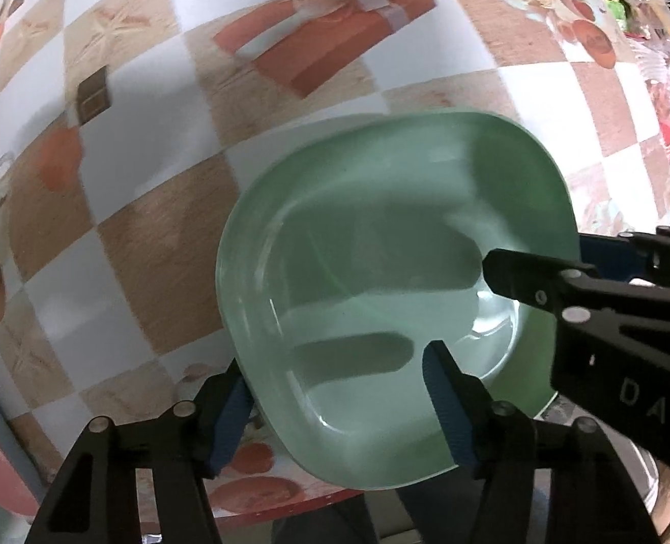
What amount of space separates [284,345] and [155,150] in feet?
0.338

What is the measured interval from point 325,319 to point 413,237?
0.054 m

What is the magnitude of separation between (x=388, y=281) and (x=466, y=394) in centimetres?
6.6

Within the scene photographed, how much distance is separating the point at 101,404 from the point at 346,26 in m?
0.240

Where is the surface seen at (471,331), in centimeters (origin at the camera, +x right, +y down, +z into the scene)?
(7.0, 3.1, 14.8)

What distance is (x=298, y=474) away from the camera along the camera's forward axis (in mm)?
159

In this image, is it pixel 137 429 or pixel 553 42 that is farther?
pixel 553 42

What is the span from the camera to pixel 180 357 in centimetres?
13.4

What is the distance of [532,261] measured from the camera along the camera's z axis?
0.100m

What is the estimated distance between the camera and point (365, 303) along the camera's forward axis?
0.455 ft

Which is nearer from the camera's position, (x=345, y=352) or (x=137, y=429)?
(x=137, y=429)

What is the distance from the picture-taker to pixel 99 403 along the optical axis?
131 mm

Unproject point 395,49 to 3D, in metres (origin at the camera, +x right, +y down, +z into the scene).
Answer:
(0.028, -0.107, 0.121)

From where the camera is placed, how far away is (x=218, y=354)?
13.6 centimetres

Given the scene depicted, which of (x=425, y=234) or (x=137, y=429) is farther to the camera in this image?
(x=425, y=234)

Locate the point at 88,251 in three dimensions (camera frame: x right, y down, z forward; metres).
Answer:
(-0.119, -0.009, 0.116)

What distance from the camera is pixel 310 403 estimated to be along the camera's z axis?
0.444ft

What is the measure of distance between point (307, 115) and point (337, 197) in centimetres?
3.9

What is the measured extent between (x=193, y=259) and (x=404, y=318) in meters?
0.099

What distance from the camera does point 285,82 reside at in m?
0.118

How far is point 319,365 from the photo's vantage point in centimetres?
13.8
